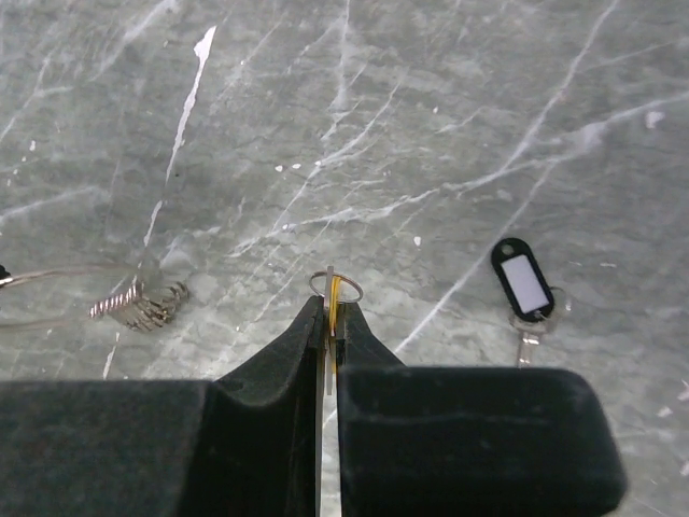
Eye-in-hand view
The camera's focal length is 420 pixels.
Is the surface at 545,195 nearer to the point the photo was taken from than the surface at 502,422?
no
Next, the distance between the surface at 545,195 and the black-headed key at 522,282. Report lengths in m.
The surface at 545,195 and the black-headed key at 522,282 are 0.050 m apart.
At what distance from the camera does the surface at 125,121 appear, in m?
The surface at 125,121 has a depth from the camera of 0.270 m.
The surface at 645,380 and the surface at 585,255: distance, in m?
The real-world distance between the surface at 645,380 and the surface at 585,255 is approximately 0.074 m.
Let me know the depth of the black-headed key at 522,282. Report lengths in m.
From the lens, the black-headed key at 522,282 is about 0.232 m away.
